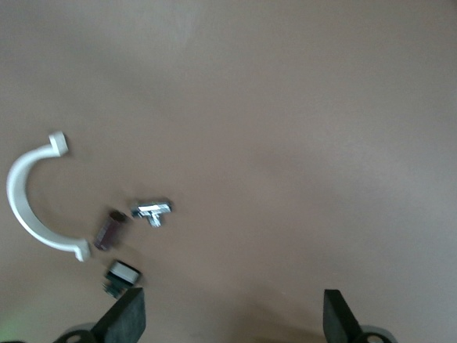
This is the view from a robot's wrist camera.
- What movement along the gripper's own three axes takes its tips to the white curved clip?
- 0.265 m left / 0.100 m up / 0.270 m forward
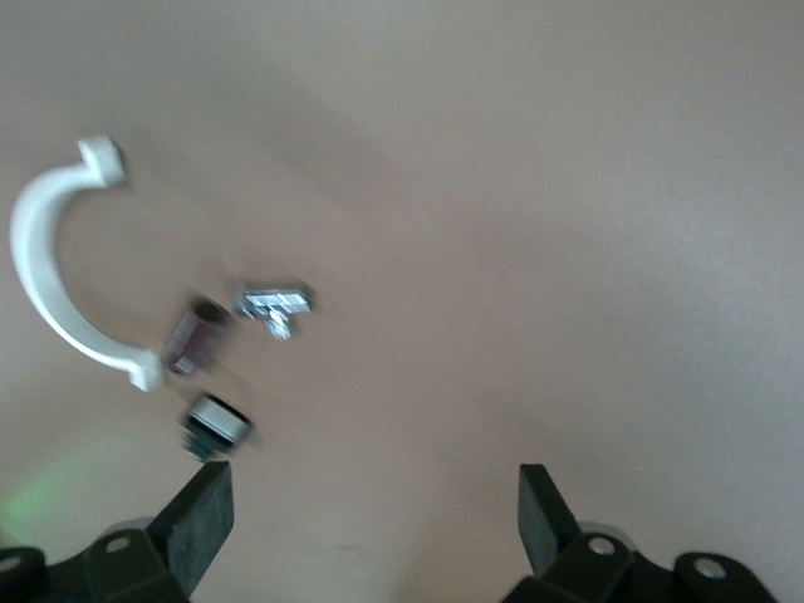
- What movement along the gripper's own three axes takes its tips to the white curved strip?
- 0.266 m left / 0.125 m up / 0.214 m forward
